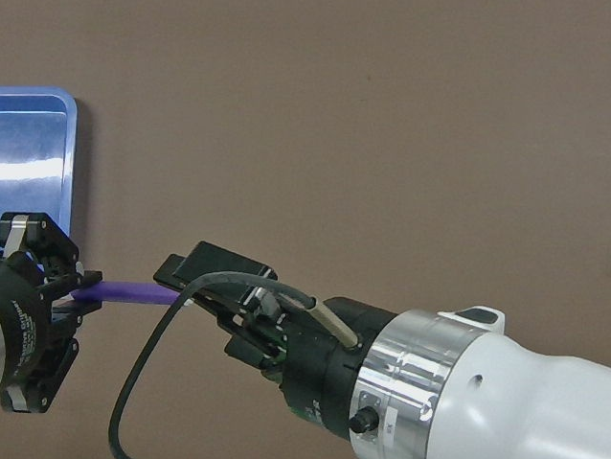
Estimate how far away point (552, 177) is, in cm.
89.1
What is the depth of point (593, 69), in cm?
92.0
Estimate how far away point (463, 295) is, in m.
0.864
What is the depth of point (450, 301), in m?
0.862
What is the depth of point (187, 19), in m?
0.923
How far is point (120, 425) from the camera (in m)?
0.833
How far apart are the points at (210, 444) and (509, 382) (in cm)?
63.1
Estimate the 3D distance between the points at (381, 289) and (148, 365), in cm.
31.4
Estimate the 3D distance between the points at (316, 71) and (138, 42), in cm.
24.9
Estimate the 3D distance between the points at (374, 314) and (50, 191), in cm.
65.5
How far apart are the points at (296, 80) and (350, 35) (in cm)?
10.1
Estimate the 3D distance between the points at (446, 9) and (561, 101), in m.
0.206
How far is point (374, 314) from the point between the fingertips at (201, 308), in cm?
16.0
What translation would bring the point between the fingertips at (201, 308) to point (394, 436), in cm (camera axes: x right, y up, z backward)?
13.2, -3.8, 15.0
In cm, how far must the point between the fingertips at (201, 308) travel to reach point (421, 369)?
20.9
